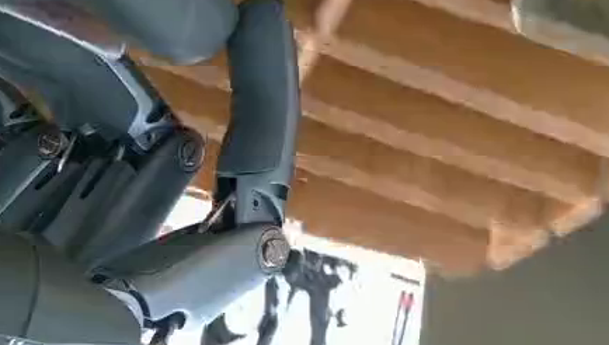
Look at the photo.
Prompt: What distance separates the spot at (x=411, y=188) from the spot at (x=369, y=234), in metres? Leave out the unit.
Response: 0.03

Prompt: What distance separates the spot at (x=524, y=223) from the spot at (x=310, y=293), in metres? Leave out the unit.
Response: 4.36

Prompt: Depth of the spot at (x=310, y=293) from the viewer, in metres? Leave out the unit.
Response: 4.51

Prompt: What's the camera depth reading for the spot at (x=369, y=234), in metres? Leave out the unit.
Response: 0.25

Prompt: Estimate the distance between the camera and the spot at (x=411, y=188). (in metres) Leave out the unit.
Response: 0.22

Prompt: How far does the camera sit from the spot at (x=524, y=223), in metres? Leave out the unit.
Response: 0.23

